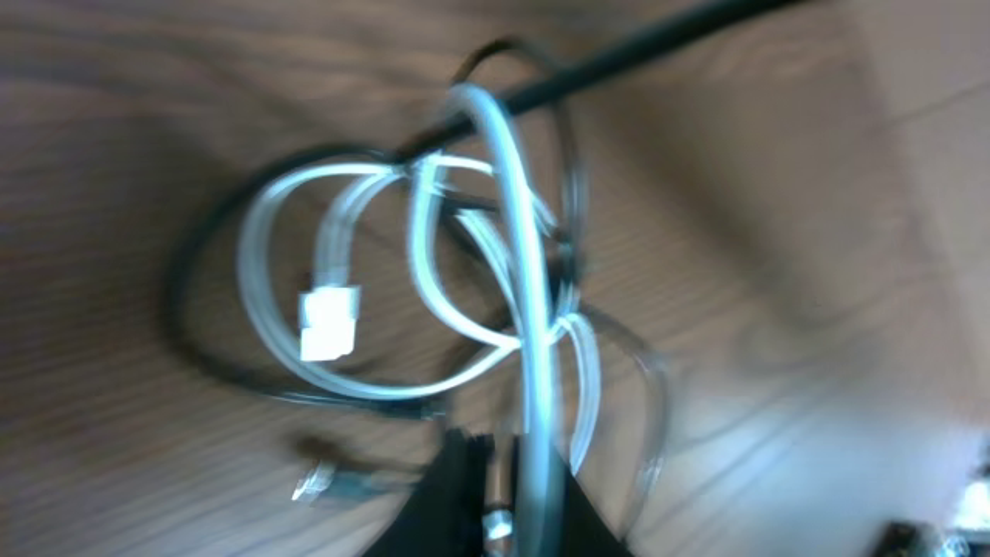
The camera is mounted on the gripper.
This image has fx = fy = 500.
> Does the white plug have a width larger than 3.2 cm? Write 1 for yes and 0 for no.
0
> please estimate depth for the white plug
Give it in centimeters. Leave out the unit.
19.3
